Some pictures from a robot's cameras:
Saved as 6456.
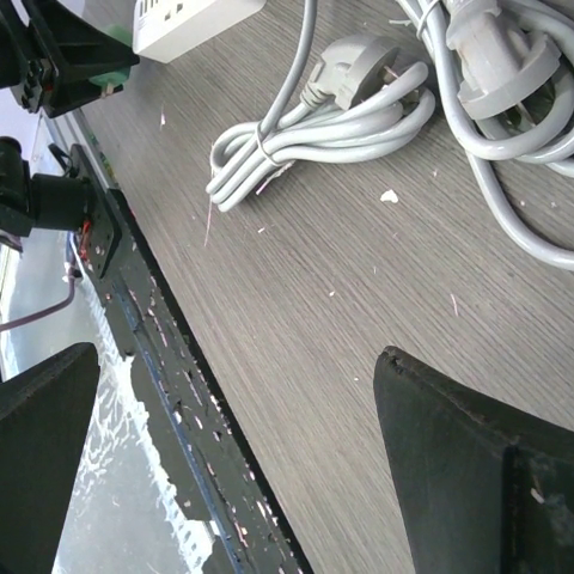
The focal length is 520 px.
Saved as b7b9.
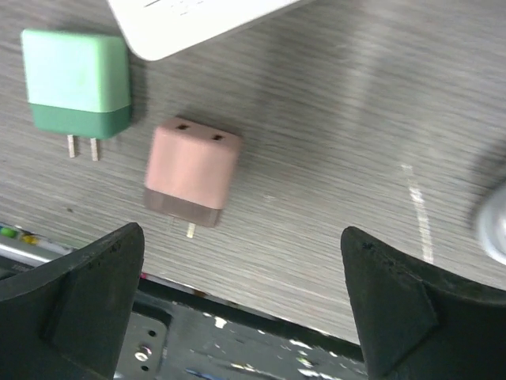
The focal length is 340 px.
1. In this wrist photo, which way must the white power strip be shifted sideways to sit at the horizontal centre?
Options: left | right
right
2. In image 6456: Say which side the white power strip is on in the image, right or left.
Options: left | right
left
